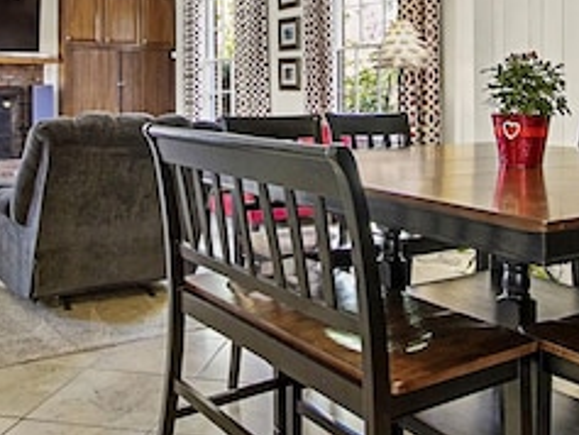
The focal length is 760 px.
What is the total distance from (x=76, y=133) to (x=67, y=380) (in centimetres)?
124

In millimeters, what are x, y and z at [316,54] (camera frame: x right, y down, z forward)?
(235, -1436, 6505)

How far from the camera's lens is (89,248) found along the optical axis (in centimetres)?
393

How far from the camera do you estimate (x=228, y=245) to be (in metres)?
1.78

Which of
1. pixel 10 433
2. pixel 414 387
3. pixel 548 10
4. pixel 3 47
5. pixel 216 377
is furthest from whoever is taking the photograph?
pixel 3 47

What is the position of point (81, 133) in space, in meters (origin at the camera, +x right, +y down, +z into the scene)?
(-1.02, -0.43, 3.71)

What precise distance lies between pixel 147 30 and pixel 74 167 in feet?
19.5

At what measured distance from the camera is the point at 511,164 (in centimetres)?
215

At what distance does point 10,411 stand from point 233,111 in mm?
5726

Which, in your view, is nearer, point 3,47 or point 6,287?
point 6,287

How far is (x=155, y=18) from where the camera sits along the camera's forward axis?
9.28 m

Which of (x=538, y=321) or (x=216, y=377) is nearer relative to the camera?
(x=538, y=321)

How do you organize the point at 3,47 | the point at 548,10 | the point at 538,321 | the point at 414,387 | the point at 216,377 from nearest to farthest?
the point at 414,387
the point at 538,321
the point at 216,377
the point at 548,10
the point at 3,47

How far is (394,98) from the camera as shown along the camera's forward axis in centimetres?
566

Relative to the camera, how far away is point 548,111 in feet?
7.04

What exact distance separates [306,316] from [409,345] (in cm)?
22

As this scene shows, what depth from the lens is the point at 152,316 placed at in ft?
12.6

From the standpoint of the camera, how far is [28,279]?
389 cm

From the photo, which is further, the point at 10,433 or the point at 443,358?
the point at 10,433

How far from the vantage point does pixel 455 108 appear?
5.23 meters

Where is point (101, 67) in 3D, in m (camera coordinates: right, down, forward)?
(-2.28, -1.84, 9.04)

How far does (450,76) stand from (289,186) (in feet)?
13.3

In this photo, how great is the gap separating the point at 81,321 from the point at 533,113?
97.3 inches
